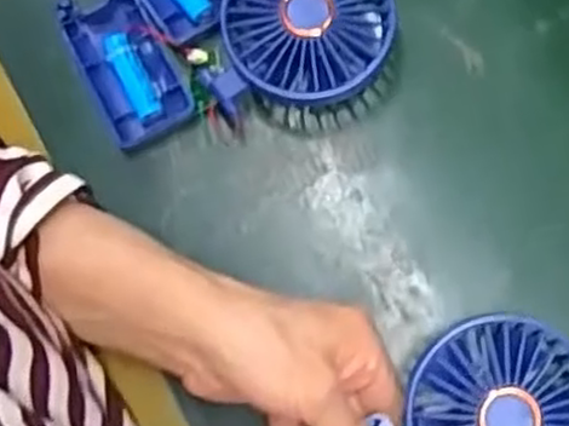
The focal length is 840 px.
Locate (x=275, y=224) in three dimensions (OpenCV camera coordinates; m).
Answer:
(-0.004, 0.006, 0.440)

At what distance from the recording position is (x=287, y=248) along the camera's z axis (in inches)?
17.24

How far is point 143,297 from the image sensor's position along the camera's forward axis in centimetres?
36.4

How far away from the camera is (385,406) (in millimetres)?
389

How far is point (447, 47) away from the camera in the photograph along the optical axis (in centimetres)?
45.0

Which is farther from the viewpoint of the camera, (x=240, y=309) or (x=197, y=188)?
(x=197, y=188)

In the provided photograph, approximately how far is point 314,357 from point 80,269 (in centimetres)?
10.8

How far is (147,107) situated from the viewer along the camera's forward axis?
0.448m

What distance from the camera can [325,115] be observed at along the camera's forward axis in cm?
45.3

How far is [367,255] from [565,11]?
0.567 ft

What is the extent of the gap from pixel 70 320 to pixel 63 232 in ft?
0.129

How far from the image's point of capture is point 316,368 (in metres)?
0.351

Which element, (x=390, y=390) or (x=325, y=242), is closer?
(x=390, y=390)

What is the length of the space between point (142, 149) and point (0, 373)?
170 mm

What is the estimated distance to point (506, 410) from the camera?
1.175 feet

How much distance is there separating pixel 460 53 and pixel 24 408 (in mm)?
277

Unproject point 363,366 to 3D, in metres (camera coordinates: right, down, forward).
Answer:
(0.036, 0.068, 0.378)

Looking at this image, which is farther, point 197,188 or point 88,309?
point 197,188

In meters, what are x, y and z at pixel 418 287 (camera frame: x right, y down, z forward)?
(0.068, 0.038, 0.423)

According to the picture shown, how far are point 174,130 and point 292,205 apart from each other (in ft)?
0.246

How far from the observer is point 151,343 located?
1.222 ft
